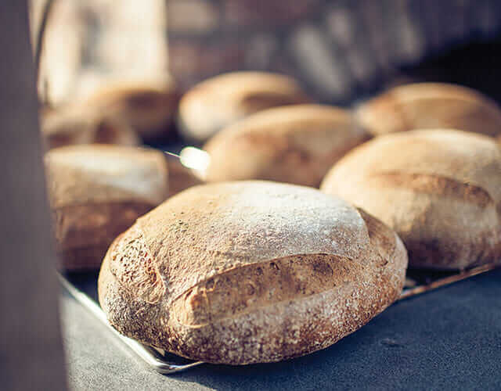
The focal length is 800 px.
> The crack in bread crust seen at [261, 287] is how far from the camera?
60.1 centimetres
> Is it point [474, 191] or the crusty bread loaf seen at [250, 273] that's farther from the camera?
point [474, 191]
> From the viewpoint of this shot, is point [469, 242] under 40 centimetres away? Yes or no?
no
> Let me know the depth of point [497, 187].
77.2 centimetres
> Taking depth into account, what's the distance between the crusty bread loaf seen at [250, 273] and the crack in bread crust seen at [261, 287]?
1.4 centimetres
